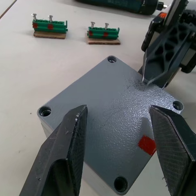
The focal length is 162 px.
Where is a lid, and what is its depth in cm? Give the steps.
Location: (111, 122)
Opposite edges: (60, 92), (152, 156)
Size in the image = sqrt((152 - 60)^2 + (156 - 92)^2) = 112 px
Real size ≈ 7.0 cm
Distance from the camera = focal length * real size / size in the image = 162 * 7.0 / 112 = 10.1 cm
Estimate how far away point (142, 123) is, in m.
0.103
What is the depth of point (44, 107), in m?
0.101
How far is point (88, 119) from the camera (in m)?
0.101
